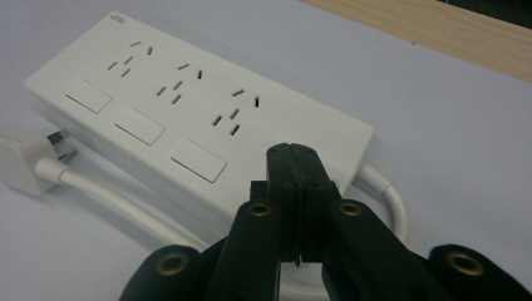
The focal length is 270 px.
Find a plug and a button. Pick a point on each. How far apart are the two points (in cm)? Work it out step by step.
Plug: at (26, 147), depth ≈ 14.4 cm
Button: at (191, 156), depth ≈ 15.1 cm
Offset across the image ≈ 8.6 cm
Depth offset = 15.1 - 14.4 = 0.7 cm
Distance = √(offset across the image² + depth offset²) = √(8.6² + 0.7²) = 8.6 cm
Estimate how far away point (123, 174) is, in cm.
17.4
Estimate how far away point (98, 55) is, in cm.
18.8
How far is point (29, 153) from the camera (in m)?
0.145
